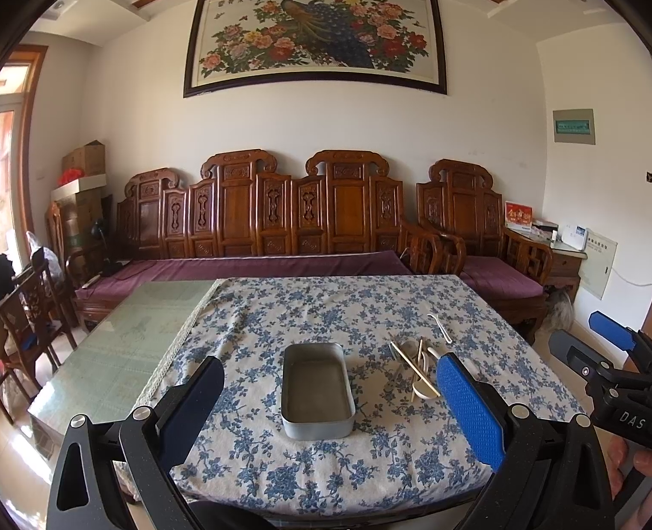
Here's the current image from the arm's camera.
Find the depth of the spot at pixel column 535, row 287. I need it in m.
1.113
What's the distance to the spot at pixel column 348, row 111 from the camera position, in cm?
149.4
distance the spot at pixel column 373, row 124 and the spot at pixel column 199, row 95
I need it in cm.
122.3
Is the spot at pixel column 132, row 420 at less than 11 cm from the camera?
Yes.
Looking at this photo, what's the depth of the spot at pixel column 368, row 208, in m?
1.612
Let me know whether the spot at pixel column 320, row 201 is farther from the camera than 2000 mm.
No.
